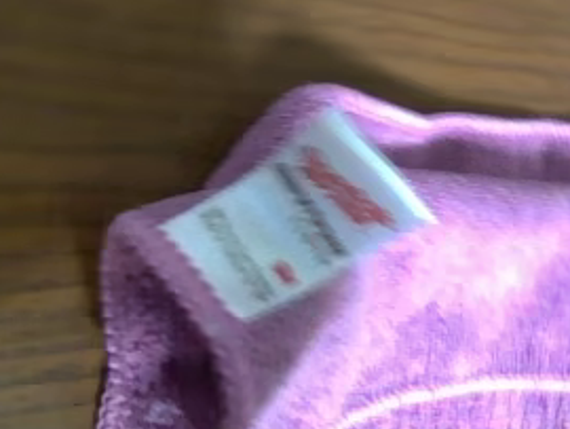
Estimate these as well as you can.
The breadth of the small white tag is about 0.8 in.
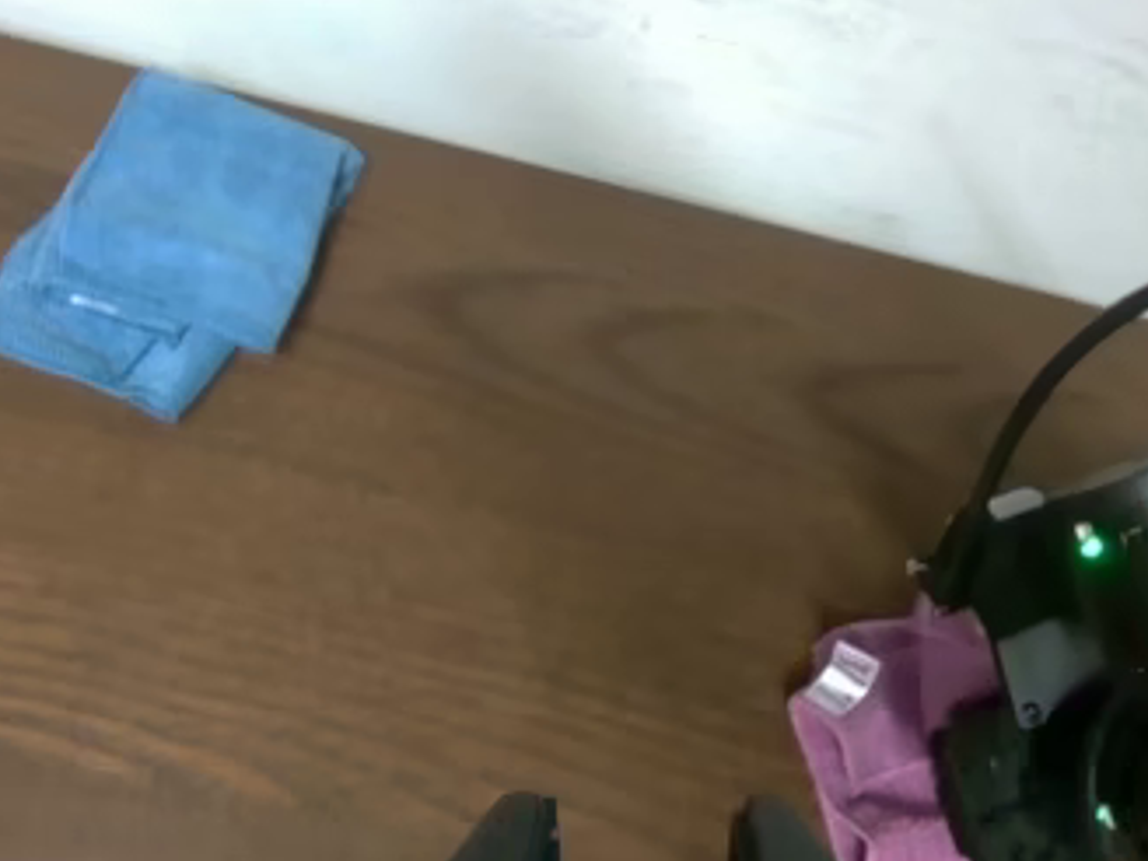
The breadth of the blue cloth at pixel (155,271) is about 4.3 in.
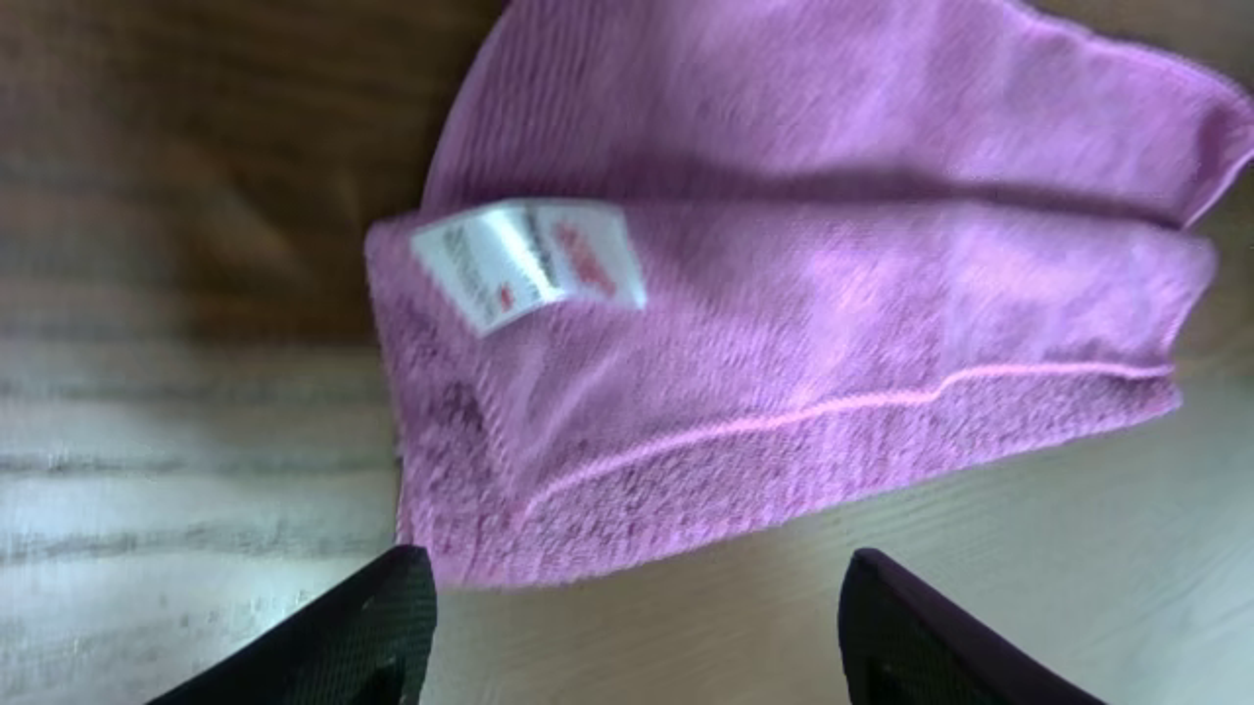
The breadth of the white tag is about 0.8 in.
